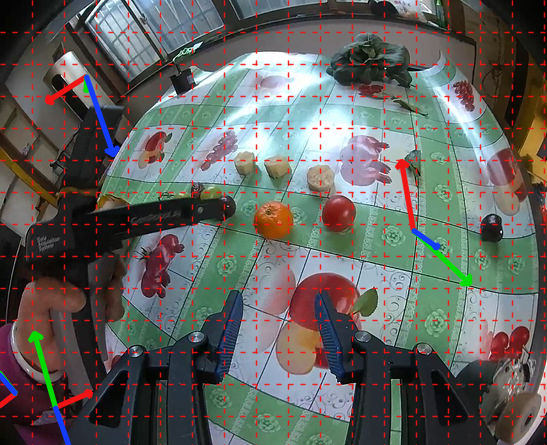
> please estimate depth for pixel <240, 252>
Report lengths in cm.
21.3 cm
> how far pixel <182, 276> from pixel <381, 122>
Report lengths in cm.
33.6 cm
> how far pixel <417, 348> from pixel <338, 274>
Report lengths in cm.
11.4 cm
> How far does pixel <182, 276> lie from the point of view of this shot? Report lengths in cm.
22.3 cm
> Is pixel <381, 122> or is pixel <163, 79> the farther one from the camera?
Pixel <163, 79>
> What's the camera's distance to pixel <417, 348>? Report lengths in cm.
6.2 cm
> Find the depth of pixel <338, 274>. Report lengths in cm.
17.5 cm
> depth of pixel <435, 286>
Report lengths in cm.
14.1 cm
